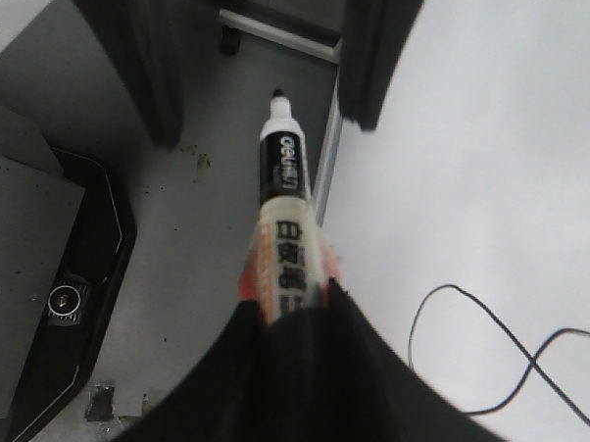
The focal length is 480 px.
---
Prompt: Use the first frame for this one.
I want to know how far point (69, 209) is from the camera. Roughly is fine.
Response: 80 cm

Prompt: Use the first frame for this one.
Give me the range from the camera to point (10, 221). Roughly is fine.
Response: 64 cm

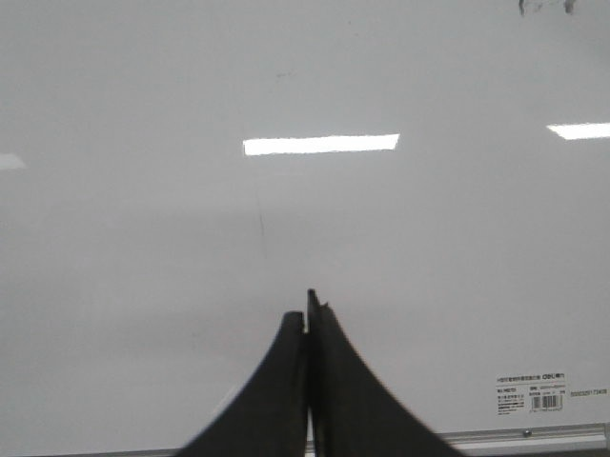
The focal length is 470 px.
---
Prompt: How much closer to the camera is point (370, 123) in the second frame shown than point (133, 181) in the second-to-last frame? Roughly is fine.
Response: 75 cm

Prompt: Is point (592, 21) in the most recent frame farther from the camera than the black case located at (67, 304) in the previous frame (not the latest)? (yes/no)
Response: No

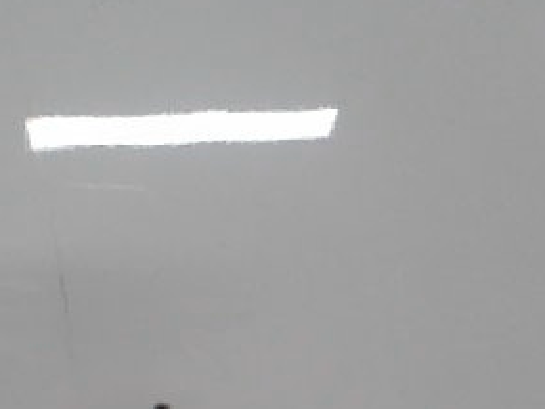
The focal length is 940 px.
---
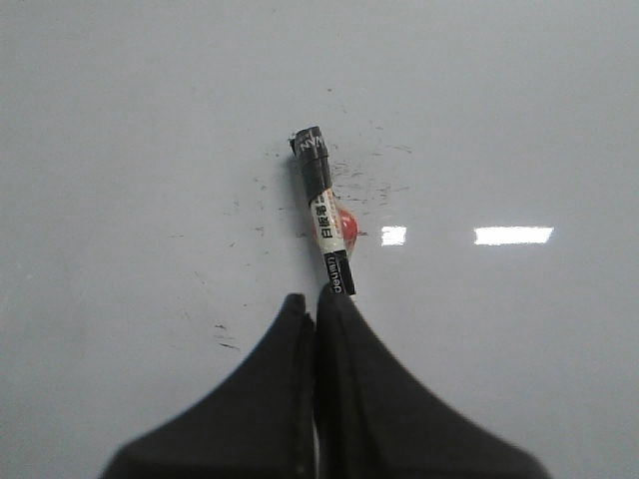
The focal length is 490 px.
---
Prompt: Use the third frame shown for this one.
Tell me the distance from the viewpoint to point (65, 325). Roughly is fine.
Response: 30 cm

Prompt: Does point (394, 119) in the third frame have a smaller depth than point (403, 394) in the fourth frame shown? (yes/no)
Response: No

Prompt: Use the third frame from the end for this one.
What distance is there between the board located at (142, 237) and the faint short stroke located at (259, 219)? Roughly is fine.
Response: 8 cm

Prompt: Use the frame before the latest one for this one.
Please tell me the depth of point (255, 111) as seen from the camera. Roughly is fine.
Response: 31 cm

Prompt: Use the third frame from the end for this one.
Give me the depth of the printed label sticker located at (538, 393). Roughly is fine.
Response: 33 cm

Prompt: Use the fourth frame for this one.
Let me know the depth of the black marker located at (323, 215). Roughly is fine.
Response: 29 cm

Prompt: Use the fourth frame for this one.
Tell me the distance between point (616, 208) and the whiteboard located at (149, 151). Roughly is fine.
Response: 30 cm

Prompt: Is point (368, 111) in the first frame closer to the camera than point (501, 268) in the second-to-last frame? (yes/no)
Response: Yes

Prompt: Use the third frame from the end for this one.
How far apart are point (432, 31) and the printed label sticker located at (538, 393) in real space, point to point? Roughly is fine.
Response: 25 cm

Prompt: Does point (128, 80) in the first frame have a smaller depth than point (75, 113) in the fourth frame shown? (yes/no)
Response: Yes

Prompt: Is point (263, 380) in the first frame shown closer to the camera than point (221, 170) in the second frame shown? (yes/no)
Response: Yes

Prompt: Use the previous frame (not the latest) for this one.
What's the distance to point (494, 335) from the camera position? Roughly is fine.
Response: 33 cm

